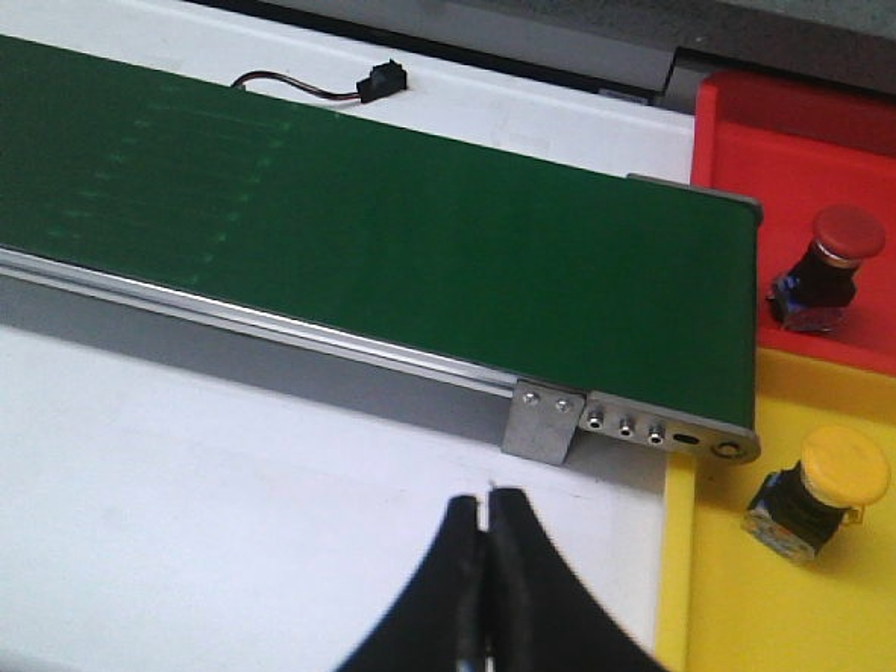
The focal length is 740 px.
### If the gripper is at the image centre, which way, right or left, must it move in the image to reach the yellow tray @ (854,637)?
Right.

### Relative to the yellow button @ (843,466), is the camera's pointing error a leftward one?
Yes.

### Seen from the wrist camera, if the yellow button @ (843,466) were carried over to a box held by the gripper, which way would the yellow button @ (843,466) move, left or right?
Left.

